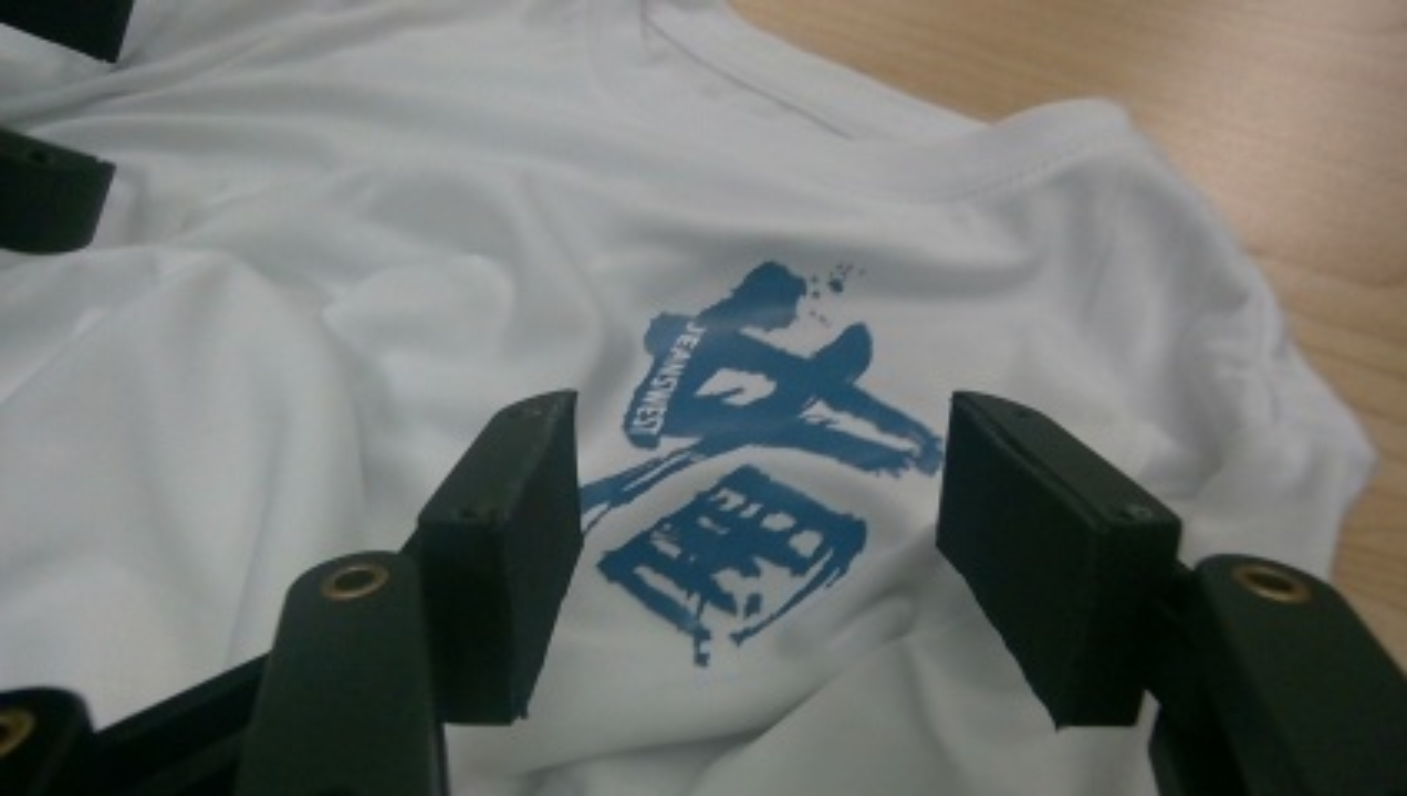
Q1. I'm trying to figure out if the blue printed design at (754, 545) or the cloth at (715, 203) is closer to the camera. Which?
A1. The blue printed design.

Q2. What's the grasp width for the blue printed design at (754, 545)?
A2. 2.8 cm.

